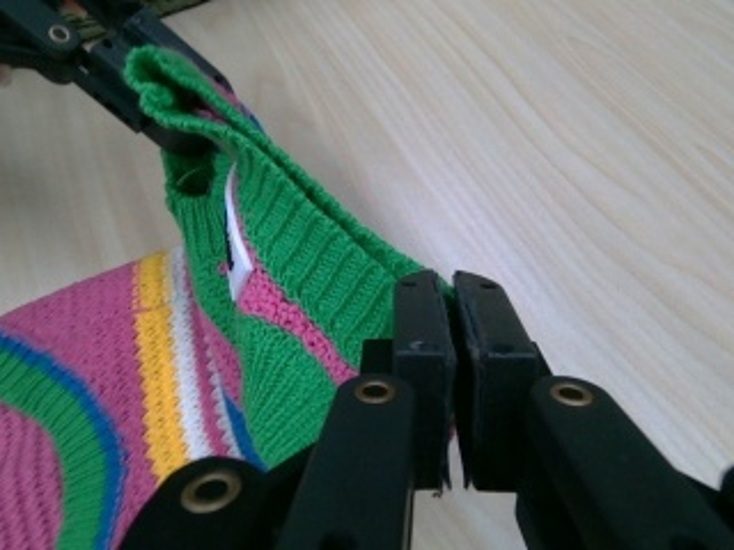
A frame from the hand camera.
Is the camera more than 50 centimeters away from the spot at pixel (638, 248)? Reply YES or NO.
NO
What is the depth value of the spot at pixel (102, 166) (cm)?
Approx. 27.1 centimeters
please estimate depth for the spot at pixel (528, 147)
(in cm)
Approx. 25.2 centimeters
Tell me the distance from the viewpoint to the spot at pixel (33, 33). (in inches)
Approx. 5.6 inches
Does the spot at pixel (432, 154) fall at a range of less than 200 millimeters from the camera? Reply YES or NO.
NO
